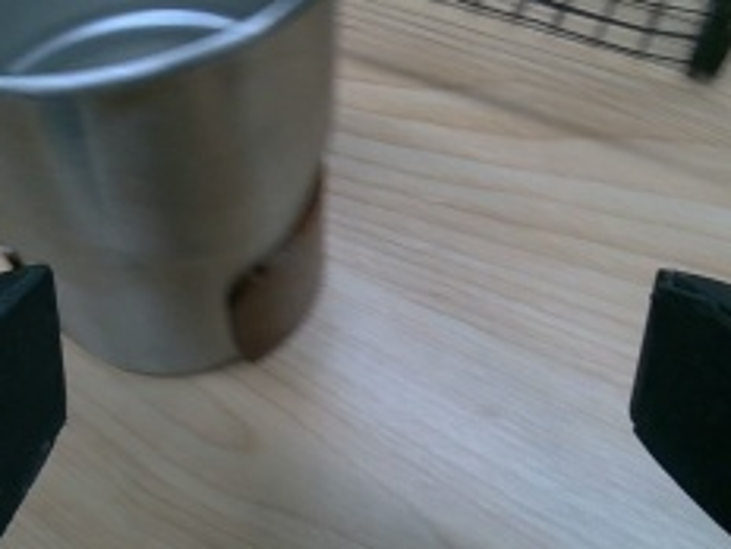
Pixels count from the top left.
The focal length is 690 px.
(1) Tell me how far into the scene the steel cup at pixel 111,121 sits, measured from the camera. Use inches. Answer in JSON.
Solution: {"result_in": 3.1}
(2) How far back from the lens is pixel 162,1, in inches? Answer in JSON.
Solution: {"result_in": 5.6}
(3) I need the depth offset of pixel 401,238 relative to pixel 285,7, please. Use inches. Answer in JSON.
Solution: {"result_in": 3.6}
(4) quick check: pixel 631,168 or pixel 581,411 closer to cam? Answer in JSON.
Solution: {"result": "pixel 581,411"}
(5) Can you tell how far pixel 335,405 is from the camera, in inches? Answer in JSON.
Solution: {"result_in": 5.7}
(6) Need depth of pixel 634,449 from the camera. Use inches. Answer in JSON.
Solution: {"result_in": 5.7}
